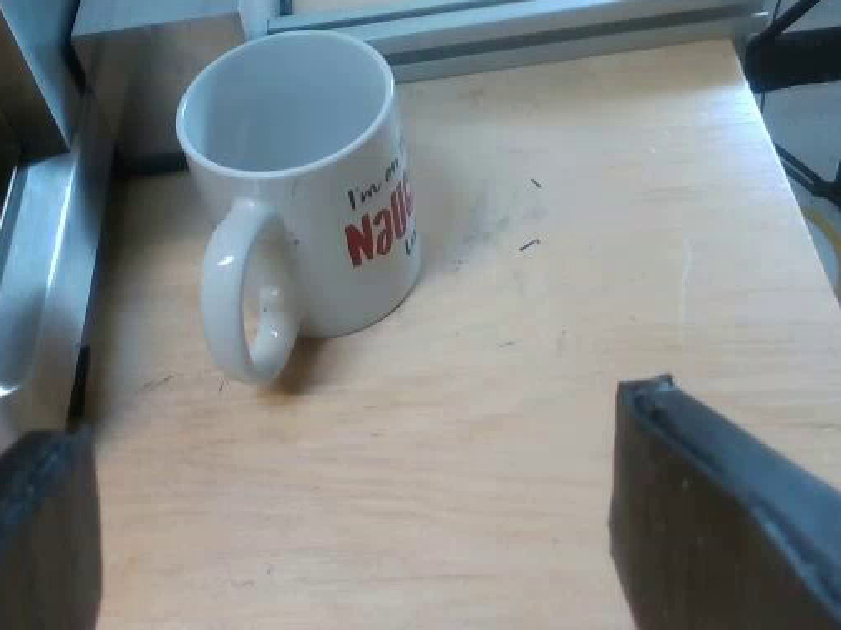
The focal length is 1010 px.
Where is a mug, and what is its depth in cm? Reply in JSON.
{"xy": [314, 232], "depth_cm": 36.3}
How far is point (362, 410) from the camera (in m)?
0.386
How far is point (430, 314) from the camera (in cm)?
41.1
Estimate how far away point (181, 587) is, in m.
0.350
